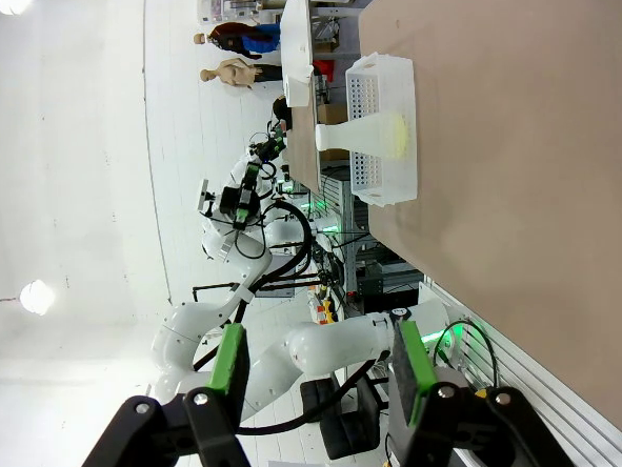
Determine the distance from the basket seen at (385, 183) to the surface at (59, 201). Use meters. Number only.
4.94
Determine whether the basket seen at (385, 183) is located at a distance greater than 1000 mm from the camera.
No
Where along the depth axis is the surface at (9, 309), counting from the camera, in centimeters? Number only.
416
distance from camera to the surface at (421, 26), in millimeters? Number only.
582
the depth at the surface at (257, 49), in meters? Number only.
4.27
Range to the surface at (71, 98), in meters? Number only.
4.00
